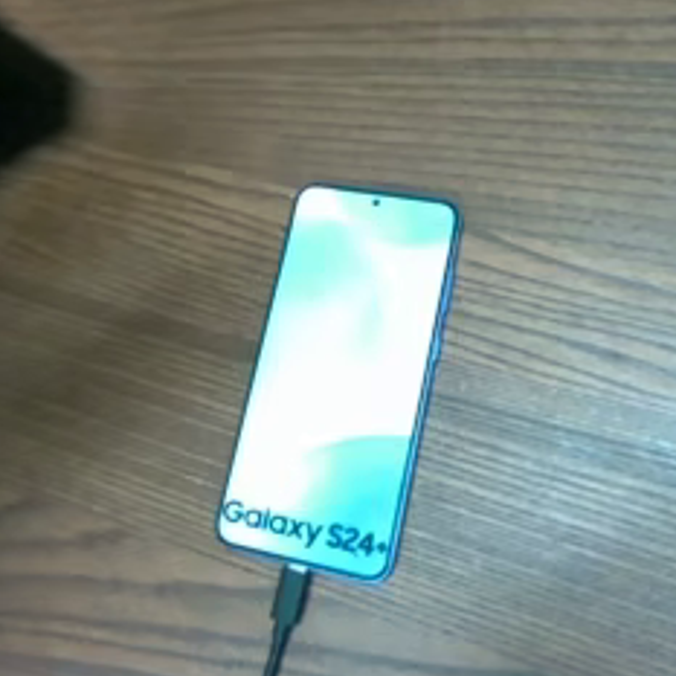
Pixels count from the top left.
What's the real length of the phone, longest dimension, in centimeters? Round it.
Answer:
Roughly 16 centimetres.
With the gripper opened to 3 centimetres, will the phone fit between the fingers?
Answer:
No.
What depth would a depth sensor at the camera report for the phone, in centimeters? Round it.
Answer:
Roughly 38 centimetres.
